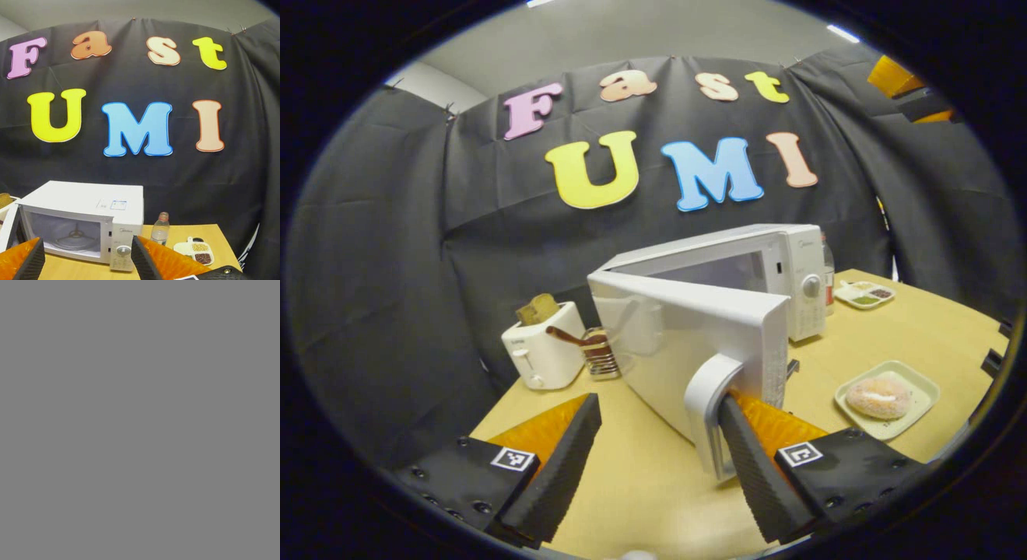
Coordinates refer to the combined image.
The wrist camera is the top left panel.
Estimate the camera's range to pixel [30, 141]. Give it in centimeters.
Around 82.1 centimetres.

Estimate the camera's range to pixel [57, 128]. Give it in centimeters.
Around 84.8 centimetres.

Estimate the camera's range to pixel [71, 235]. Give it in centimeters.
Around 54.1 centimetres.

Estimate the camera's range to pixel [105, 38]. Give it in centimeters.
Around 88.4 centimetres.

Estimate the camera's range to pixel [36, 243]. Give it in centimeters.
Around 10.1 centimetres.

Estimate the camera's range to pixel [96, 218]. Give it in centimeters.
Around 43.3 centimetres.

